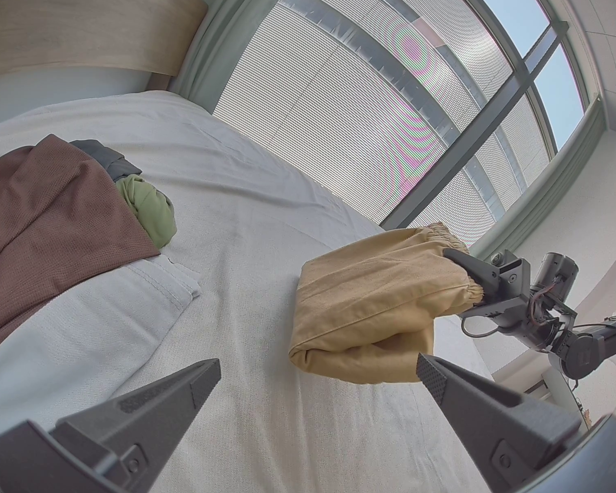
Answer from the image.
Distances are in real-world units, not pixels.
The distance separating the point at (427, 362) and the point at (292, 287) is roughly 0.310 metres.
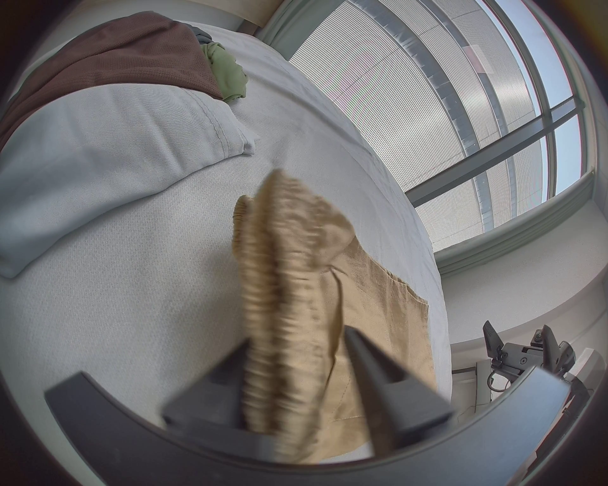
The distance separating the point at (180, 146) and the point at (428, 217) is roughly 1.649 metres.
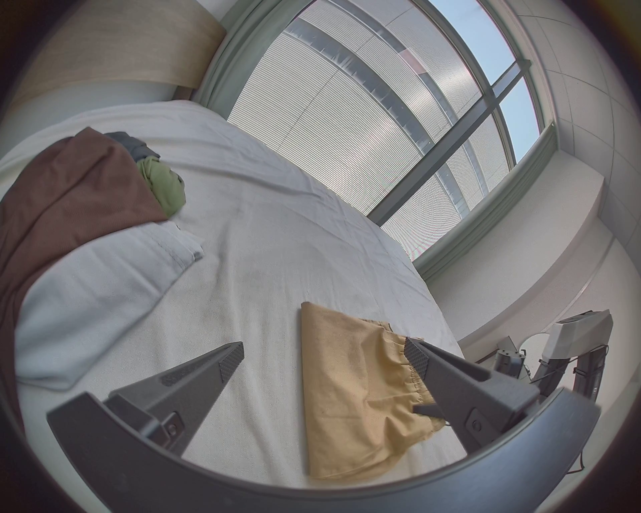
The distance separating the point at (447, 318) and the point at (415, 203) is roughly 1.283 metres.
